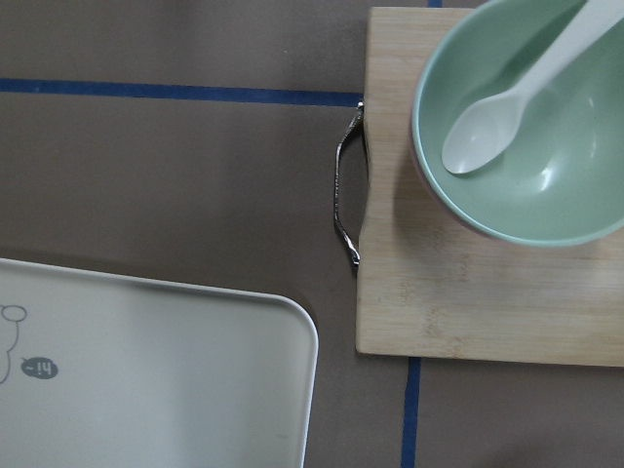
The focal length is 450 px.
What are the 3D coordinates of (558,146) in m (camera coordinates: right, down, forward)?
(0.156, -0.055, 0.287)

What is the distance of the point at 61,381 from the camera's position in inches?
13.31

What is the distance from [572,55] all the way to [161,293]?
0.304m

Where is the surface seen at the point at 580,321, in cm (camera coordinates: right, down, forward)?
(18.6, 6.2, 31.4)

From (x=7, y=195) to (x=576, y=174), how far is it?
39.7cm

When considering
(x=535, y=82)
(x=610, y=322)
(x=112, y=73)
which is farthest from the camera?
(x=112, y=73)

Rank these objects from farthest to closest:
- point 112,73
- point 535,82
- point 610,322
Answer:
1. point 112,73
2. point 610,322
3. point 535,82

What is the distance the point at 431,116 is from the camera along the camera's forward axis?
268 mm

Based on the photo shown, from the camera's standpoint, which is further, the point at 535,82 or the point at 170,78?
the point at 170,78

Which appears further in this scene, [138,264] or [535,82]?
[138,264]

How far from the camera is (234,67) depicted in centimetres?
32.9

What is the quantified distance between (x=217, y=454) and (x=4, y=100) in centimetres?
30.9

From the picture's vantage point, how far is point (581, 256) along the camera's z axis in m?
0.313

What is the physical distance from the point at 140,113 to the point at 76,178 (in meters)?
0.069

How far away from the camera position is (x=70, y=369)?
0.338 m

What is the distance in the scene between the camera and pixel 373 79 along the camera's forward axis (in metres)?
0.313

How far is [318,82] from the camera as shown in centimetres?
32.7

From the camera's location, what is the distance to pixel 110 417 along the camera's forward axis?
0.337 meters

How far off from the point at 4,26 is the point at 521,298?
0.427 meters

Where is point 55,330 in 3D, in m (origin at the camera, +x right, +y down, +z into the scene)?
(-0.194, 0.073, 0.338)

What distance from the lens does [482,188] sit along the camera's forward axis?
0.947ft

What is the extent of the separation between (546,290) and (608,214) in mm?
84

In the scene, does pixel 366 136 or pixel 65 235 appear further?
pixel 65 235
